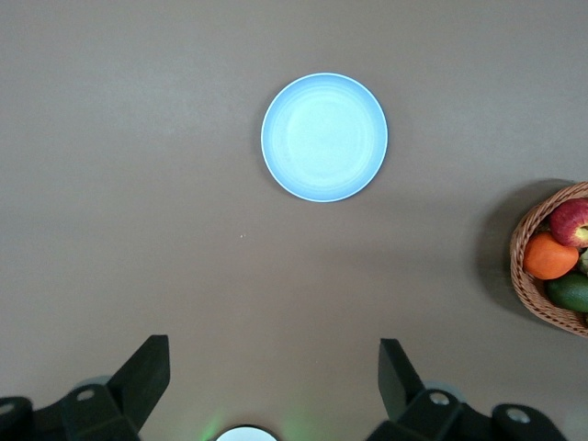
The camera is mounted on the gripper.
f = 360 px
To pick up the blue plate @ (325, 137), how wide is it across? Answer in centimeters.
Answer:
about 20.1 cm
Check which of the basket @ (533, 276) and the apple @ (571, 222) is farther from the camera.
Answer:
the basket
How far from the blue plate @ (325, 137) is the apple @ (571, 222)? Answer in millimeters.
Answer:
about 384 mm
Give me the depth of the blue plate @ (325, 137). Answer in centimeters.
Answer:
about 57.6 cm
